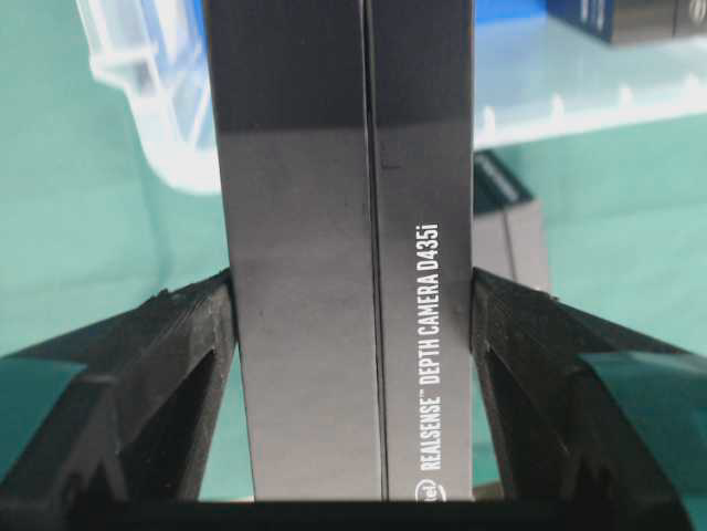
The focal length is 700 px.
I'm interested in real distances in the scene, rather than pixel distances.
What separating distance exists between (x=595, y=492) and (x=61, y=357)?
7.8cm

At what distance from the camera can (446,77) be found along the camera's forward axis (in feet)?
0.461

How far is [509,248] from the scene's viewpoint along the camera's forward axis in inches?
16.26

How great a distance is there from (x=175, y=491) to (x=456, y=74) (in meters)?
0.096

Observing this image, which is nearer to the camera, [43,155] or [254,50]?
[254,50]

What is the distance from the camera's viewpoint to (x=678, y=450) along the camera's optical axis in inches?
3.49

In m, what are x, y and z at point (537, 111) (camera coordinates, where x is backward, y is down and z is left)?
(-0.308, -0.066, -0.086)

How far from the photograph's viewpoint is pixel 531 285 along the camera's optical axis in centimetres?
42.8

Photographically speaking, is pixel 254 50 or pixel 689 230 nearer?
pixel 254 50

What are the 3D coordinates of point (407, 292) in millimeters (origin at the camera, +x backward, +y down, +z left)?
(-155, 7, -15)

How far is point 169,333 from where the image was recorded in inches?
4.70

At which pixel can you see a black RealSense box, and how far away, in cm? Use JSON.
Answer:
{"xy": [333, 221], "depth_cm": 14.9}

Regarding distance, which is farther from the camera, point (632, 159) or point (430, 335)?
point (632, 159)

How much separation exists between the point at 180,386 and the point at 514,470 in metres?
0.066

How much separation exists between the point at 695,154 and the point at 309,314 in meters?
0.433

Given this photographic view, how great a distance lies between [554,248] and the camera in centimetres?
51.4

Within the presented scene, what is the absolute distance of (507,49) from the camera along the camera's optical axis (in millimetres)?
383

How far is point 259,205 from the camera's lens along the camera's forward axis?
148 mm
